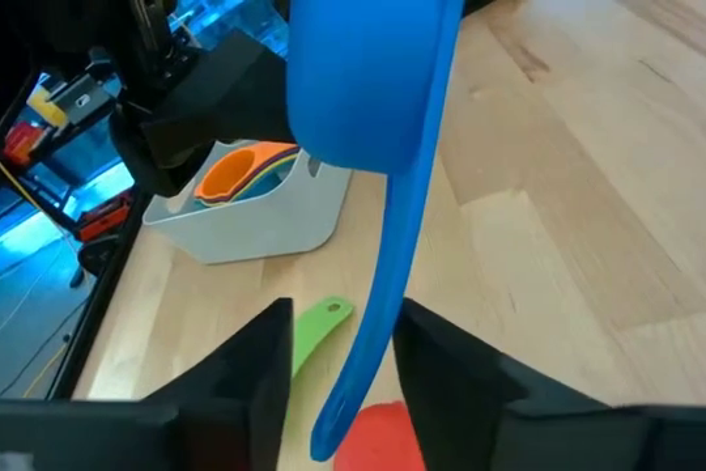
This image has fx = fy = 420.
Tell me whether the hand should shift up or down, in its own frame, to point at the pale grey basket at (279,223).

down

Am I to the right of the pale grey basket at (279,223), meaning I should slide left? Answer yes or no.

yes

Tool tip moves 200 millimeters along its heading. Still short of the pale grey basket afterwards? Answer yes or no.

yes

